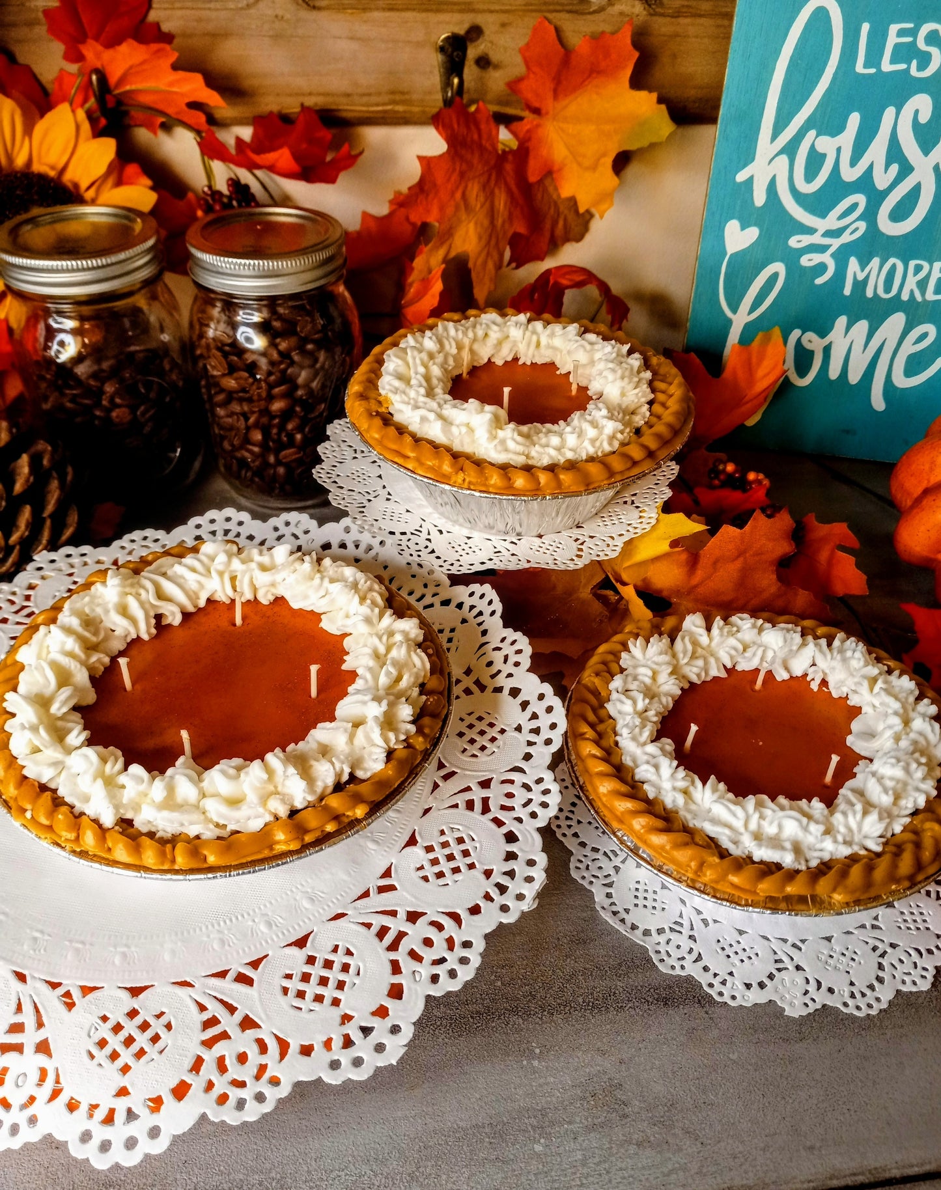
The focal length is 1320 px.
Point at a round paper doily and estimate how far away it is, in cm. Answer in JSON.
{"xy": [463, 544], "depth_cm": 59.4}
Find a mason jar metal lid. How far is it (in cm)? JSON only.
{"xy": [266, 250], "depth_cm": 60.2}
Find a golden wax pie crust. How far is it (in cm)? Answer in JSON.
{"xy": [508, 476], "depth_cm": 54.6}
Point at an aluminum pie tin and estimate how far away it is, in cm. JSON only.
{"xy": [505, 506], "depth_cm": 56.1}
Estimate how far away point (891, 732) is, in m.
0.50
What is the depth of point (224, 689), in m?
0.51
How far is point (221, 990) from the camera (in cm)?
45.5
